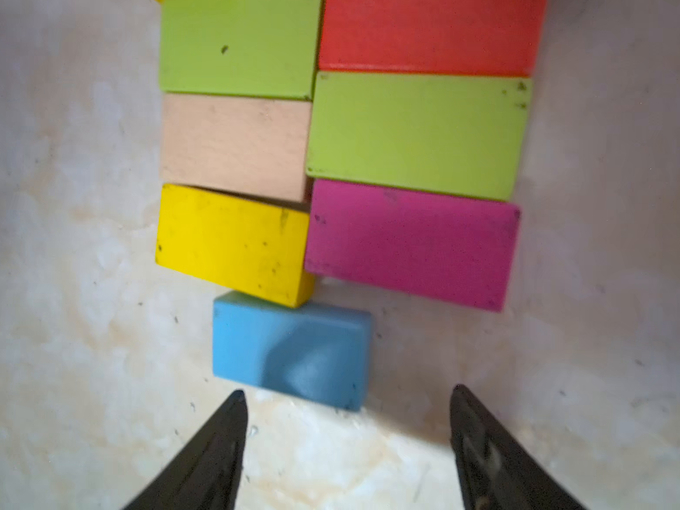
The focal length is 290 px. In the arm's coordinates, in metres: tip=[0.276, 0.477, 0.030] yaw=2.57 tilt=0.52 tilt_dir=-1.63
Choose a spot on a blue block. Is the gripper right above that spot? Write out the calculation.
Blue block: at (291, 348)
Going straight down, the gripper lands at: (347, 407)
Gap right in the image ≈ -0.020 m
Gap up in the image ≈ 0.017 m
Image right, in the arm's axes = (cos(yaw), sin(yaw)) = (cos(2.57), sin(2.57)) = (-0.841, 0.541)
Image up, in the arm's axes = (-sin(yaw), cos(yaw)) = (-0.541, -0.841)
Move = gap right × image right + gap up × image up = -0.020 × (-0.841, 0.541) + 0.017 × (-0.541, -0.841) = (0.008, -0.025) m
New position = tip + move = (0.276, 0.477) + (0.008, -0.025) = (0.284, 0.452) m
Distance to move = √(0.008² + (-0.025)²) = 0.026 m
Lined up (within 0.02 m)? 0.026 ≥ 0.02, so no
